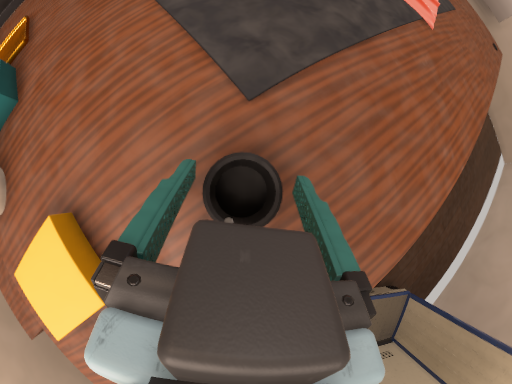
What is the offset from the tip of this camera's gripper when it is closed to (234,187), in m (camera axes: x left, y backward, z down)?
(0.014, -0.050, 0.008)

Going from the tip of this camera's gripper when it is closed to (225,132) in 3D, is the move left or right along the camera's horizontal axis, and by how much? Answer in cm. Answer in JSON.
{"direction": "left", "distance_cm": 2.5}

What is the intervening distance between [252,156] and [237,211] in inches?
2.80

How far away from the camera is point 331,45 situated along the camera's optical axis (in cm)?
22.7

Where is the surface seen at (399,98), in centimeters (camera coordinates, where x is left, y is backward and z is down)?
(-21.4, -24.4, -14.0)

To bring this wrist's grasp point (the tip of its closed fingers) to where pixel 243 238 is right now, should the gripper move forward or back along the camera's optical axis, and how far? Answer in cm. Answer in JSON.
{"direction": "back", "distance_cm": 12.2}

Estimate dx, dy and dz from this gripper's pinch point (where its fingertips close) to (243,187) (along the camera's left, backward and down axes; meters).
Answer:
(0.005, -0.051, 0.008)

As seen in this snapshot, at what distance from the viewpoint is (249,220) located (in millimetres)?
193

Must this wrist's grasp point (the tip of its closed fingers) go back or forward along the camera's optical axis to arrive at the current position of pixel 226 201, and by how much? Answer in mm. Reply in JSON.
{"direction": "forward", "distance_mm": 49}

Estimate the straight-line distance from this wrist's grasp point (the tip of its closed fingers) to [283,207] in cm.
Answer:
7.5

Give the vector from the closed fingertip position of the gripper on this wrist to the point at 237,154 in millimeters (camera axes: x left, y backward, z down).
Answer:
(7, 0, -18)

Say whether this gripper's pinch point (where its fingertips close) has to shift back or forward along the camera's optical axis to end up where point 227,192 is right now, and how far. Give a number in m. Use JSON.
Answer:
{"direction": "forward", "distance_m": 0.049}

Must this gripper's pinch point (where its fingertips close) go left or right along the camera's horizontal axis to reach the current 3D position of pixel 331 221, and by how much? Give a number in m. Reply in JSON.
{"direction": "right", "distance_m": 0.052}

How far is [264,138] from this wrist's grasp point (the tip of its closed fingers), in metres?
0.074

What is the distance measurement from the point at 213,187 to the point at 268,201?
0.054m

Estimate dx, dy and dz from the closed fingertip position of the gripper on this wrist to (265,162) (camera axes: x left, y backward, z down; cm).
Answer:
(-1.6, -0.2, -1.2)

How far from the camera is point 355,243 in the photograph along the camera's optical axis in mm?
236

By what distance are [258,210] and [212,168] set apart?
7.6 cm

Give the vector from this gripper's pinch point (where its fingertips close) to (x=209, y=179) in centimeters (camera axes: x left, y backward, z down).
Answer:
(2.9, 0.2, 0.2)

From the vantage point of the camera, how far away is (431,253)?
3.510 feet
